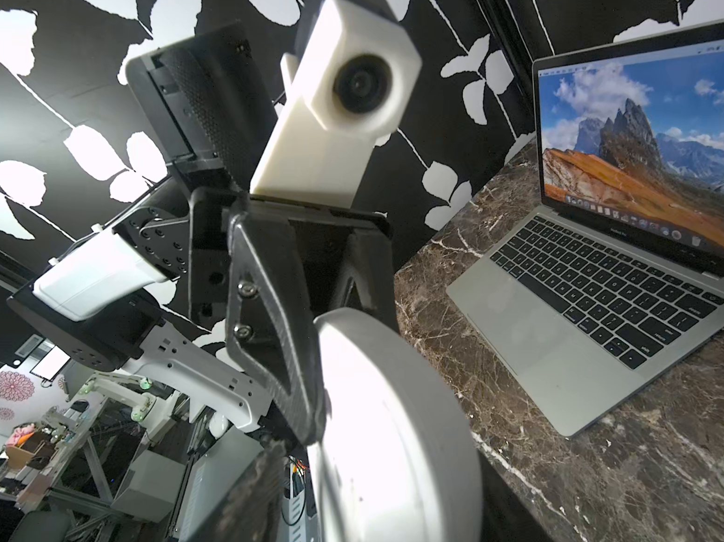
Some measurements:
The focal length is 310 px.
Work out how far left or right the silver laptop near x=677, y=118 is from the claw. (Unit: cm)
right: 29 cm
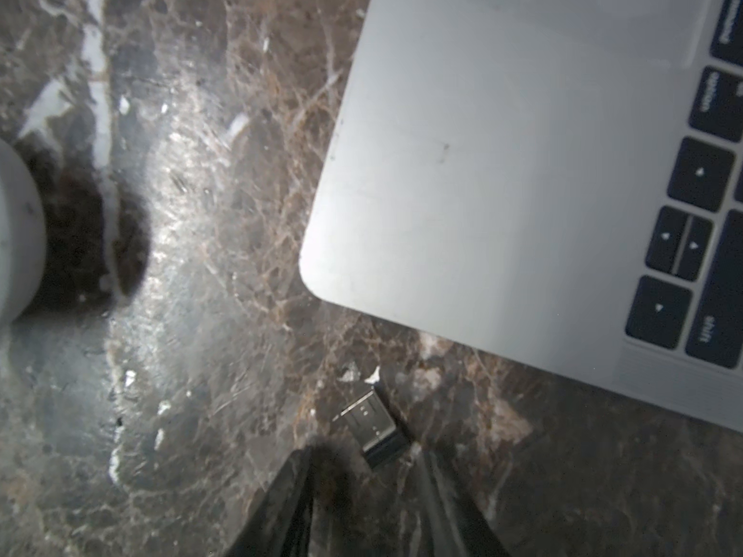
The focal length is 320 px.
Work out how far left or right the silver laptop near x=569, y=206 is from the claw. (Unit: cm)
right: 6 cm
